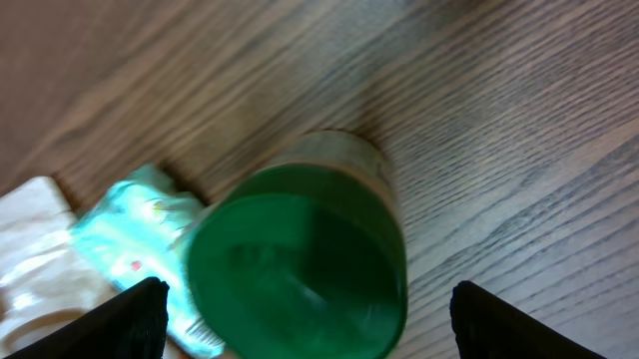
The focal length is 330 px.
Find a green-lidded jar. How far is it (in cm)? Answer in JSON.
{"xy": [298, 253], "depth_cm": 8.7}
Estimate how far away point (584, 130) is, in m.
0.14
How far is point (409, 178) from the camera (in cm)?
16.0
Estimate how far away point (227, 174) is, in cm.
17.9
